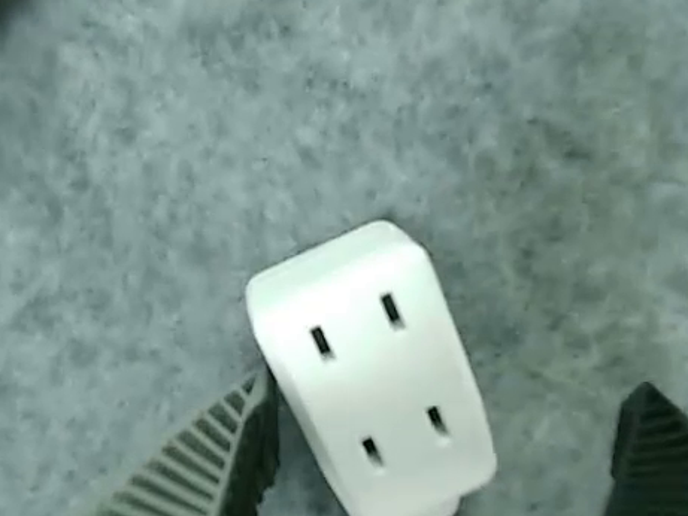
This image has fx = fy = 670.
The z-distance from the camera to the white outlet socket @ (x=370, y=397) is 4.1 in.
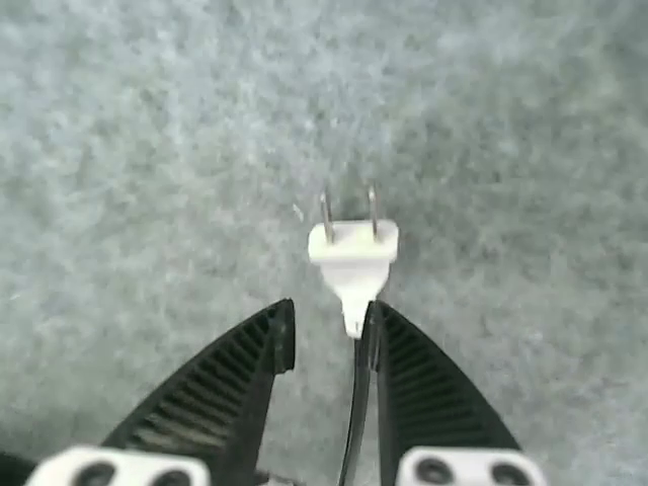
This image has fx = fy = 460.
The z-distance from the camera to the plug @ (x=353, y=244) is 5.1 in.
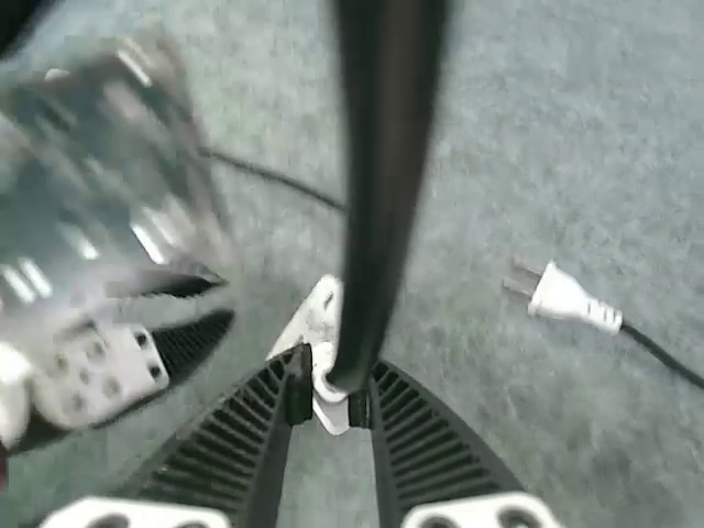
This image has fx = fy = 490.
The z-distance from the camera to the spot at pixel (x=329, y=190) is 10.0 in.
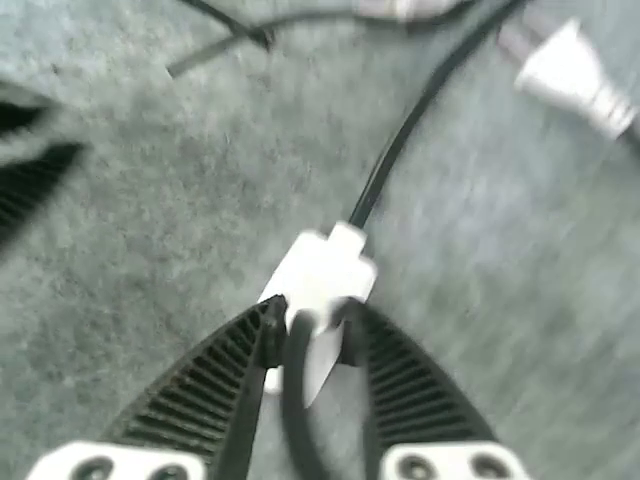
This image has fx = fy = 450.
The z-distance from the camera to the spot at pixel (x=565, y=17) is 5.9 in.
